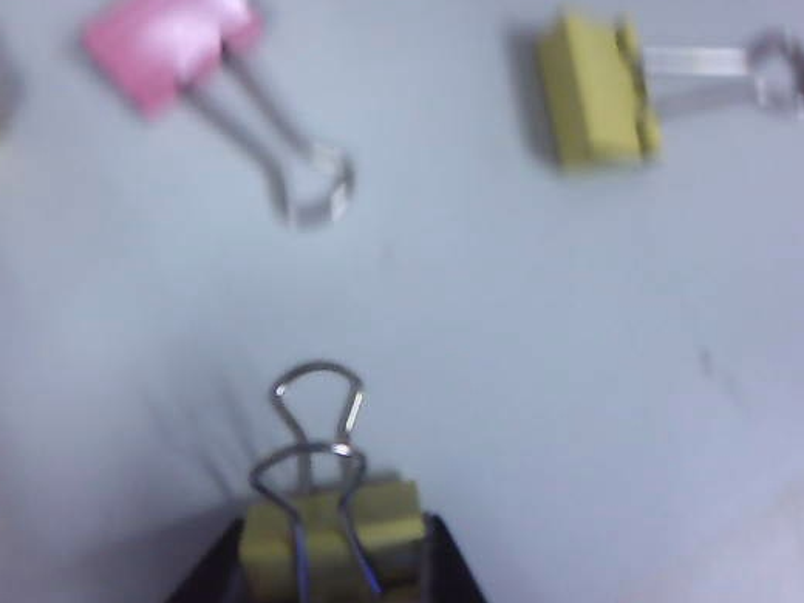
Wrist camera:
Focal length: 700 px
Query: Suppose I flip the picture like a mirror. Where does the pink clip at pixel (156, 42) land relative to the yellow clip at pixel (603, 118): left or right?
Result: Right.
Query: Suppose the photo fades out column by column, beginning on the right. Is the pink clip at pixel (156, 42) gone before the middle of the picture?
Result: No.
